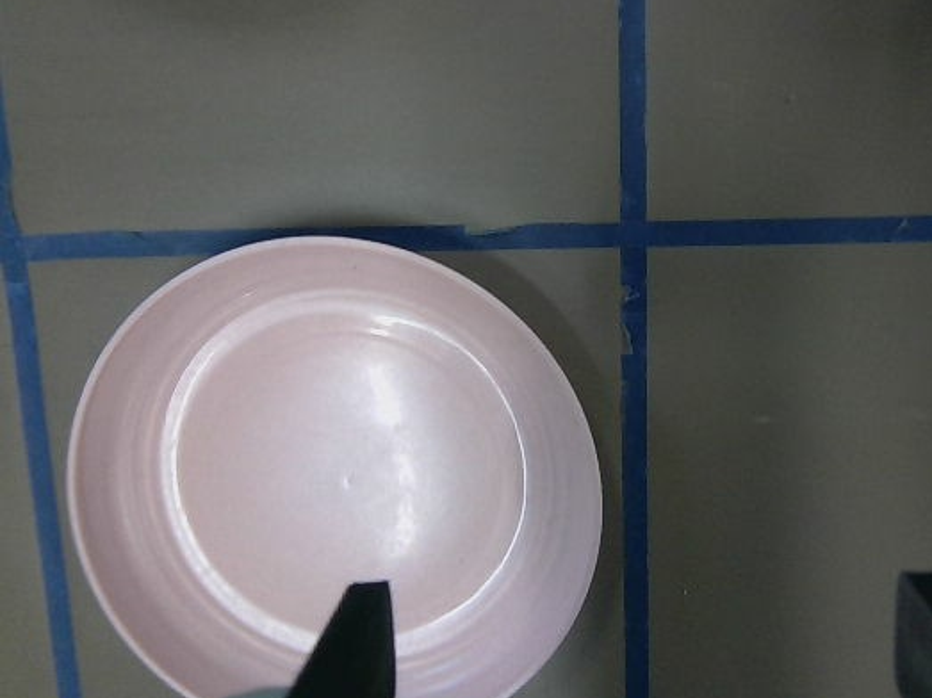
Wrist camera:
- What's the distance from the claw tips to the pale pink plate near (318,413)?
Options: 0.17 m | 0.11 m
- 0.17 m
